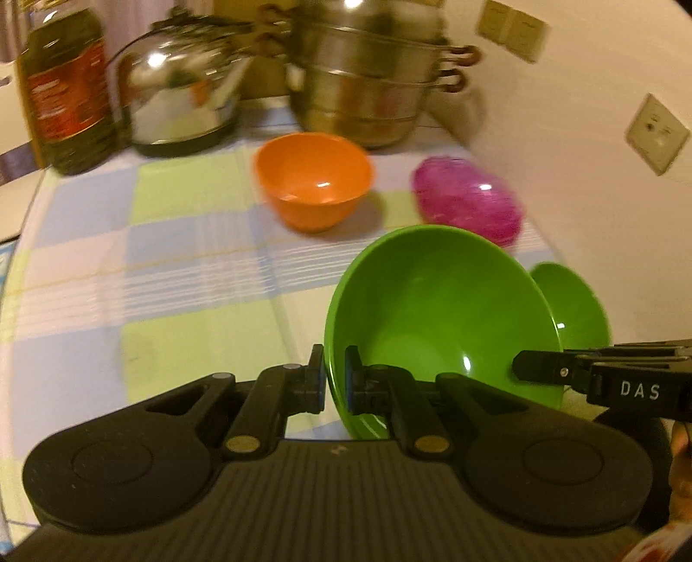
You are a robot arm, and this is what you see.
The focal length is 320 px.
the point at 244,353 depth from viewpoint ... 12 in
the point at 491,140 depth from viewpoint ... 23 in
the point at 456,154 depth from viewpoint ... 24 in
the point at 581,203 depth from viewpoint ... 17 in
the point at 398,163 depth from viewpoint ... 22 in
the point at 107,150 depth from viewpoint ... 17 in
